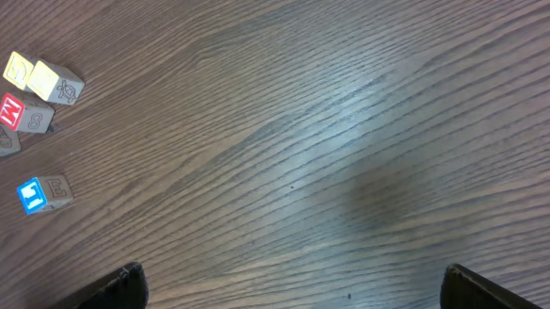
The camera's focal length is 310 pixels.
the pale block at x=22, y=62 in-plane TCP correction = 27.2 centimetres left / 4.2 centimetres up
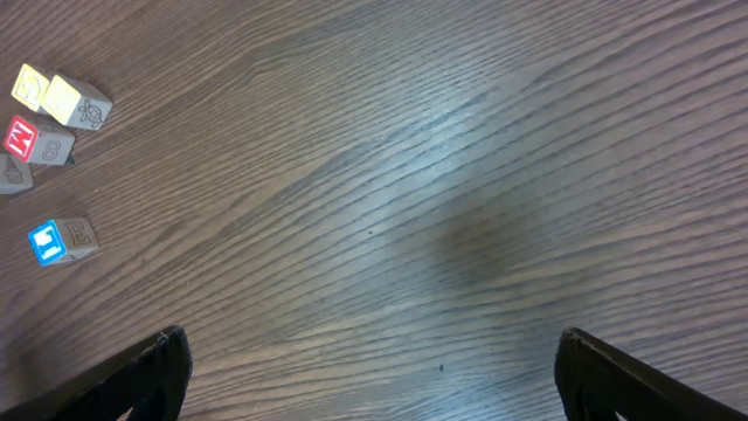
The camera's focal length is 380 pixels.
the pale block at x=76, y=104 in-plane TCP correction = 23.5 centimetres left / 2.3 centimetres up
